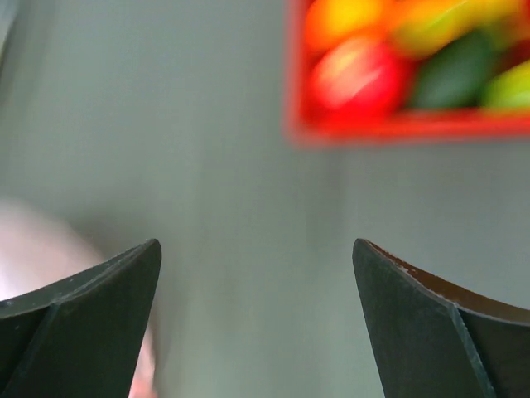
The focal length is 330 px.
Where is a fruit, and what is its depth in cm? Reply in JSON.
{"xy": [451, 79], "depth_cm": 26.6}
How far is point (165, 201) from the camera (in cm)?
38.7
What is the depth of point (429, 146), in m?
0.314
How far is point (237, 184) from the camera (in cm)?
36.5
